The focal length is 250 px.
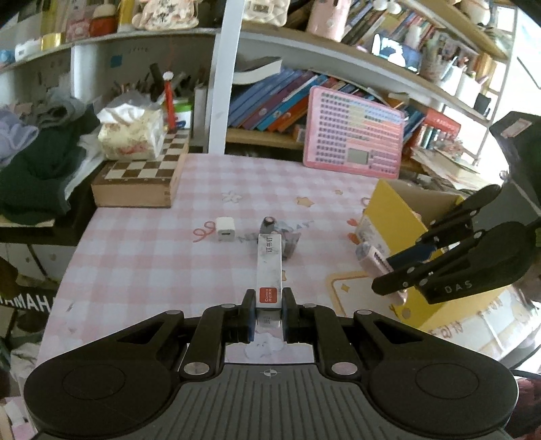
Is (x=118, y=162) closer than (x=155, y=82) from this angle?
Yes

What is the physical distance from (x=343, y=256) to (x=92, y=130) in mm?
533

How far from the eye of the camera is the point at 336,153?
590mm

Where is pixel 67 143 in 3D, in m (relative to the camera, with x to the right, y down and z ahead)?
(-0.370, -0.163, 0.323)

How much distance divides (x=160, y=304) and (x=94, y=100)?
25.27 inches

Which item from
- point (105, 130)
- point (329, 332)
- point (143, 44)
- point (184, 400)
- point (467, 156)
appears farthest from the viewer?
point (467, 156)

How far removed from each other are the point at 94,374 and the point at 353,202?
51.0cm

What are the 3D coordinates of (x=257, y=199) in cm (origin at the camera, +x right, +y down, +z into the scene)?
(-2.4, -5.9, 44.0)

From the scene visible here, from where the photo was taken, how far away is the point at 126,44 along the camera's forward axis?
20.16 inches

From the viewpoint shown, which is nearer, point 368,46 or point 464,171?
point 368,46

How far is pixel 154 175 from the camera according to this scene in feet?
1.178

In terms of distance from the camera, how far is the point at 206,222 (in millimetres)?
368

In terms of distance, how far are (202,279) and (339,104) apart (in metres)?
0.522

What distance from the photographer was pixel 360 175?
0.623 metres

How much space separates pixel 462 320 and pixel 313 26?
63.1 centimetres

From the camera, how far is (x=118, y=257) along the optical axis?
0.284 meters

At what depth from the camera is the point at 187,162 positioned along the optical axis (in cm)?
50.5

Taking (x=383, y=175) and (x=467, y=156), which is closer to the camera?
(x=383, y=175)

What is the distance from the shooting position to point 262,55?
1.964ft

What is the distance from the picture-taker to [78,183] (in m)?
0.330

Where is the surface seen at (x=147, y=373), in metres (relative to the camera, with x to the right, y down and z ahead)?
(-0.033, 0.037, 0.053)

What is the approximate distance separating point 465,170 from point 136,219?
0.817m

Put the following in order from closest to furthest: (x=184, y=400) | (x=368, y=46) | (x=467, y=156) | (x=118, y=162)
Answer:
(x=184, y=400)
(x=118, y=162)
(x=368, y=46)
(x=467, y=156)
